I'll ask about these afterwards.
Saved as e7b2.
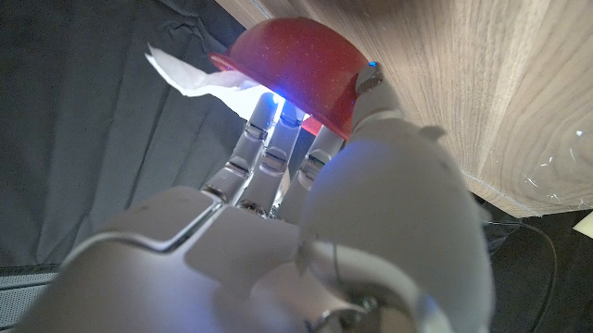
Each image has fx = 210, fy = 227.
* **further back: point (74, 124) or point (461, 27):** Point (74, 124).
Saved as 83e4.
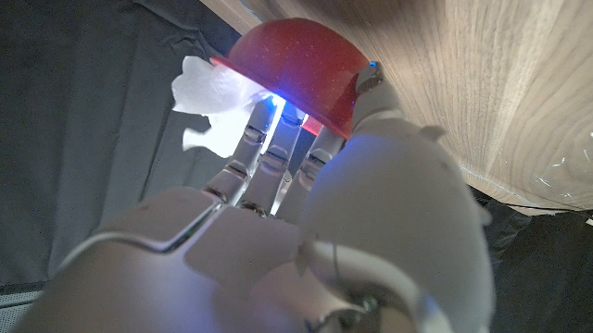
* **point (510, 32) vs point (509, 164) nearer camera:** Point (510, 32).
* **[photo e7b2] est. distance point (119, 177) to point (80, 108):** 19.0 cm.
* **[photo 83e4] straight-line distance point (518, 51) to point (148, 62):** 63.0 cm.
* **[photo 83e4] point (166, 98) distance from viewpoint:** 53.7 cm.
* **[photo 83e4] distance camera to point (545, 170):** 23.8 cm.
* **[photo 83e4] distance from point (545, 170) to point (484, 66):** 19.1 cm.
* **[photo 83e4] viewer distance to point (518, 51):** 11.8 cm.
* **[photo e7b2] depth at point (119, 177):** 58.3 cm.
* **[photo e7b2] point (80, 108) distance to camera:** 46.8 cm.
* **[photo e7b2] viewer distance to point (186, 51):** 52.3 cm.
